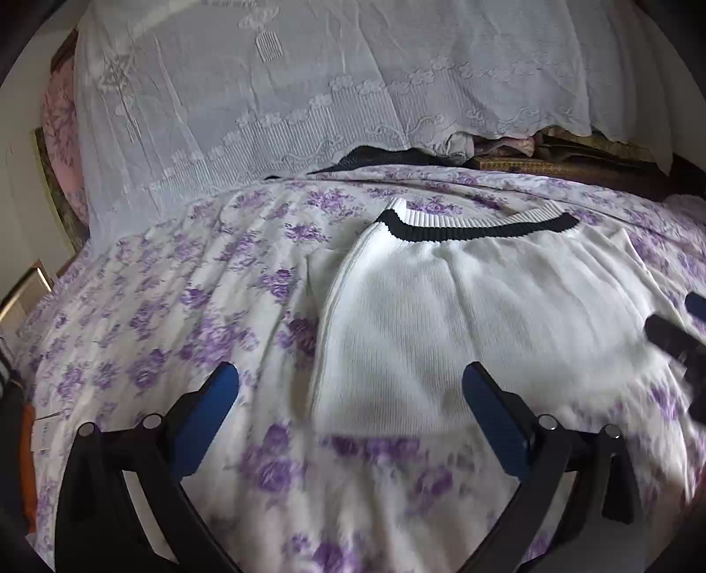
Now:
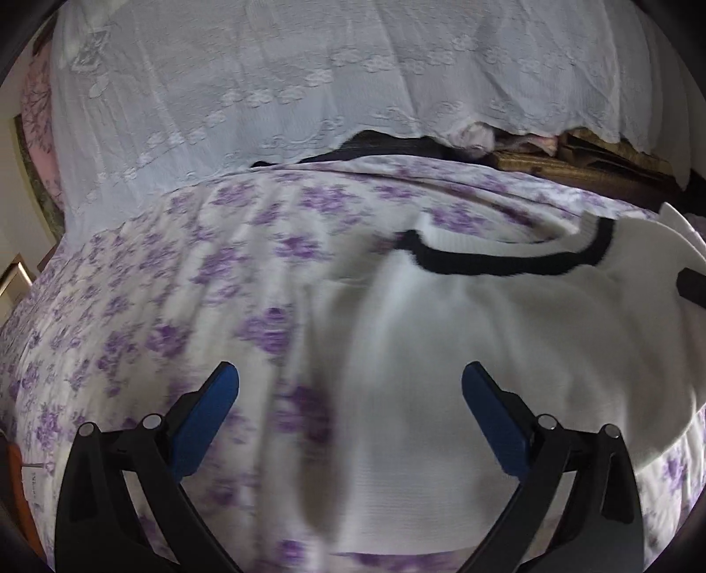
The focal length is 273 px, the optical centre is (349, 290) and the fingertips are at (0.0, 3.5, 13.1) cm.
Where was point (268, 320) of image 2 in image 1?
[277, 277]
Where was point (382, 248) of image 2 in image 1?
[366, 227]
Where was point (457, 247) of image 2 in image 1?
[428, 223]
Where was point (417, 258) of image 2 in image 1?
[392, 228]
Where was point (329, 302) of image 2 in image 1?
[323, 262]
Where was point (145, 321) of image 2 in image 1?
[175, 289]
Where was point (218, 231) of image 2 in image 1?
[237, 226]
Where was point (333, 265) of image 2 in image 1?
[329, 243]
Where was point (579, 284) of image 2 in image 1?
[538, 243]
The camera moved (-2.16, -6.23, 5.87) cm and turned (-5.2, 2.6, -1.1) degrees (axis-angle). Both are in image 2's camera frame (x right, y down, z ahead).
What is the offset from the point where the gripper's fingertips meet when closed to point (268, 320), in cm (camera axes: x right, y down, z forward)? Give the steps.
Same point in image 1: (277, 277)
Lens distortion: small
Without the rotation = (277, 277) rotated by (5.2, -2.6, 1.1) degrees = (263, 250)
Parallax in y = 250 − 320 = -70 px
Pixels from centre = 250 − 290 = -40 px
Depth = (focal length × move down − pixels from centre × move ahead) ÷ parallax = (273 × (-6.23) − (-40) × 5.87) ÷ (-70) = (-1700.79 − (-234.8)) ÷ (-70) = -1465.99 ÷ (-70) = 20.9 cm
Right of the camera ≈ -6.5 cm
Down from the camera ≈ 2.4 cm
From the fingertips = (right, down, depth) − fingertips = (-6.5, 2.4, 20.9) − (0.0, 3.5, 13.1) = (-6.5, -1.1, 7.8) cm
Is that point where the fingertips would close? no
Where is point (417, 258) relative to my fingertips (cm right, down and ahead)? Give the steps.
Same point in image 1: (392, 228)
Lens distortion: small
Without the rotation = (392, 228) rotated by (5.2, -2.6, 1.1) degrees = (382, 203)
Parallax in y = 203 − 258 = -55 px
Pixels from centre = 203 − 290 = -87 px
Depth = (focal length × move down − pixels from centre × move ahead) ÷ parallax = (273 × (-6.23) − (-87) × 5.87) ÷ (-55) = (-1700.79 − (-510.69)) ÷ (-55) = -1190.1 ÷ (-55) = 21.6 cm
Right of the camera = (x − centre x) × depth ÷ focal length = (417 − 349) × 21.6 ÷ 273 = 5.4 cm
Down from the camera = (y − centre y) × depth ÷ focal length = (258 − 290) × 21.6 ÷ 273 = -2.5 cm
From the fingertips = (right, down, depth) − fingertips = (5.4, -2.5, 21.6) − (0.0, 3.5, 13.1) = (5.4, -6.0, 8.5) cm
Is that point where the fingertips would close? no
